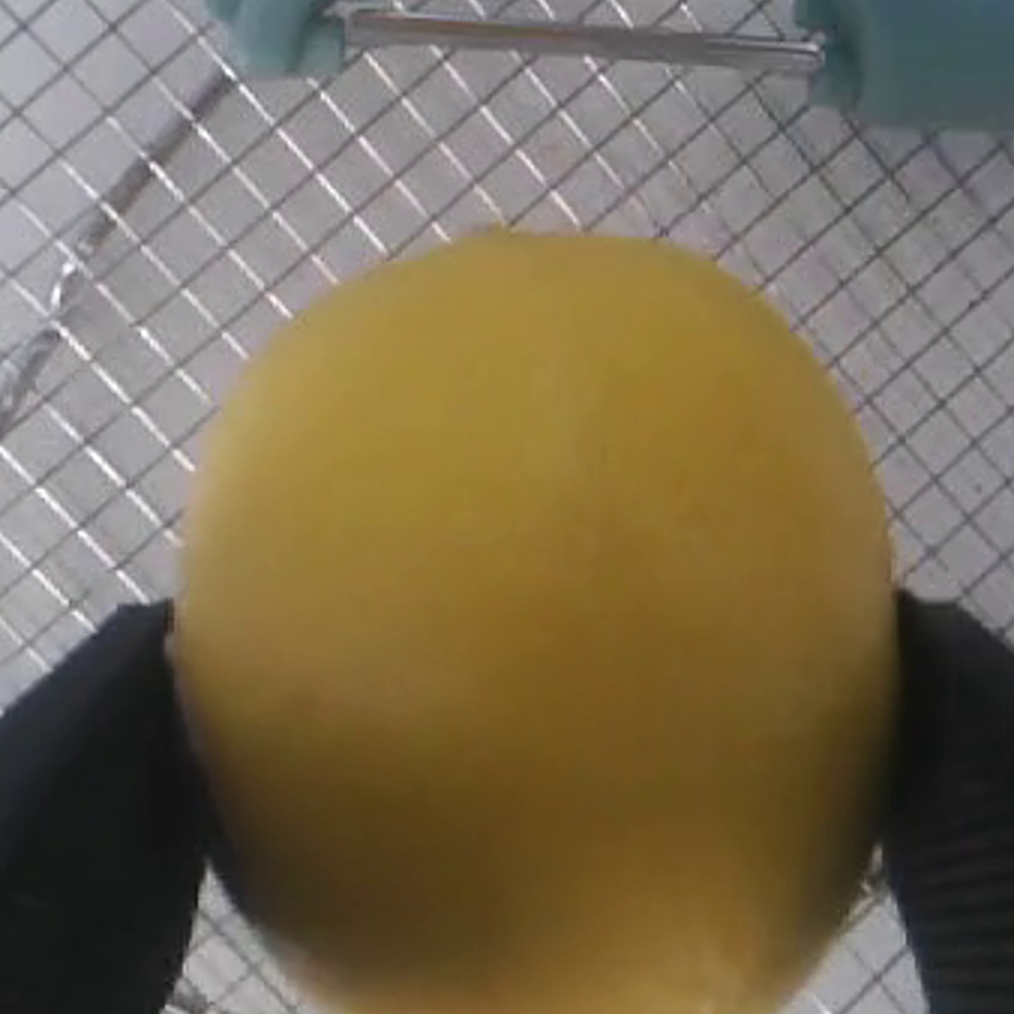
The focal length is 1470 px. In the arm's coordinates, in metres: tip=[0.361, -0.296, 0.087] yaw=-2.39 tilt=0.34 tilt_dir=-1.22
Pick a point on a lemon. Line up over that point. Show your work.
Lemon: pixel (541, 634)
Going straight down, the gripper lands at: (541, 708)
Offset right in the picture: about -0.004 m
Offset up in the picture: about 0.013 m
Picture right, in the arm's axes = (cos(yaw), sin(yaw)) = (cos(-2.39), sin(-2.39)) = (-0.731, -0.683)
Picture up, in the arm's axes = (-sin(yaw), cos(yaw)) = (0.683, -0.731)
Move = offset right * picture right + offset up * picture up = -0.004 * (-0.731, -0.683) + 0.013 * (0.683, -0.731) = (0.012, -0.007) m
New position = tip + move = (0.361, -0.296) + (0.012, -0.007) = (0.373, -0.303) m
Length of the move = sqrt(0.012^2 + (-0.007)^2) = 0.014 m
Lined up already (within 0.02 m)? 0.014 < 0.02, so yes
